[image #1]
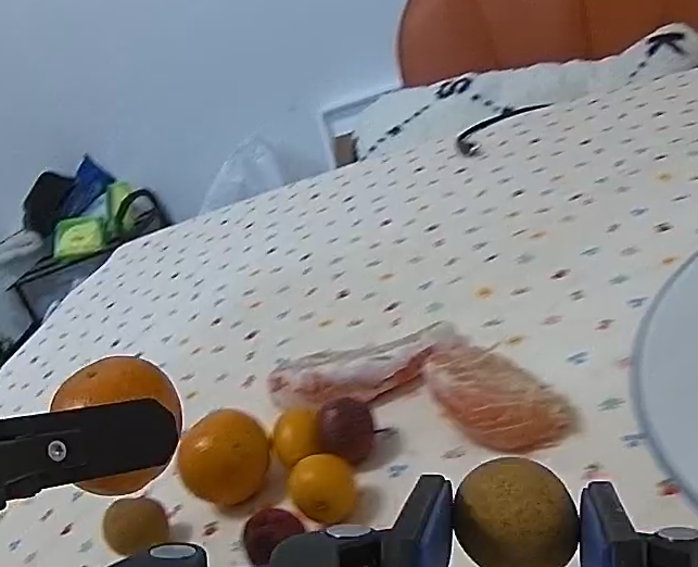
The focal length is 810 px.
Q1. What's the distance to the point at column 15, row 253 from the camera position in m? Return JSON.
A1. {"result_m": 2.092}

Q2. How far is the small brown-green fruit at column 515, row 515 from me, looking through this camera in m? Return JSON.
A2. {"result_m": 0.123}

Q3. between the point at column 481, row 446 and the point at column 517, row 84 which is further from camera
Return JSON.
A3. {"result": "point at column 517, row 84"}

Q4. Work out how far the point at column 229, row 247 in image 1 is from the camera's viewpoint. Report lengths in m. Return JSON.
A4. {"result_m": 0.603}

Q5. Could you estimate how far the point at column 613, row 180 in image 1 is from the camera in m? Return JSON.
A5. {"result_m": 0.445}

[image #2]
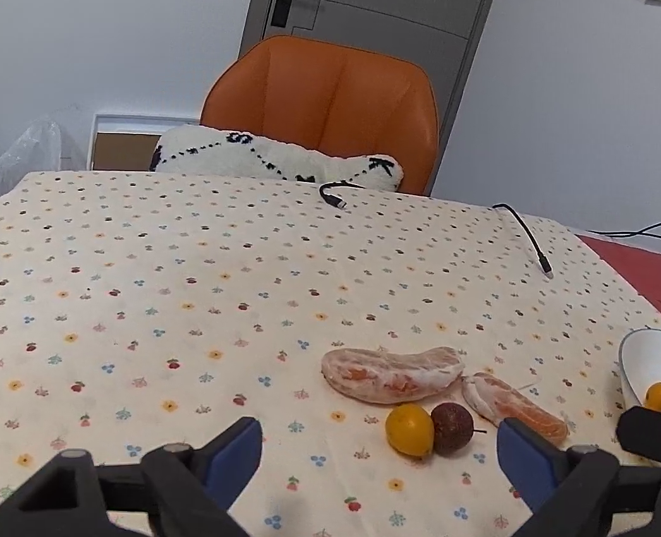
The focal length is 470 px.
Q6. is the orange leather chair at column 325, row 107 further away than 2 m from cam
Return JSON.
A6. {"result": false}

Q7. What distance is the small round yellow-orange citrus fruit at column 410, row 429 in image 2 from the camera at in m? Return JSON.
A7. {"result_m": 0.216}

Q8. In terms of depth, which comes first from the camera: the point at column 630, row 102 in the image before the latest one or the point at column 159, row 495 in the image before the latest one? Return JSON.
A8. {"result": "point at column 159, row 495 in the image before the latest one"}

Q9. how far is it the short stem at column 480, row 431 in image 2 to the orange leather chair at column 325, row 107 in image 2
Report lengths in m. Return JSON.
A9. {"result_m": 0.827}

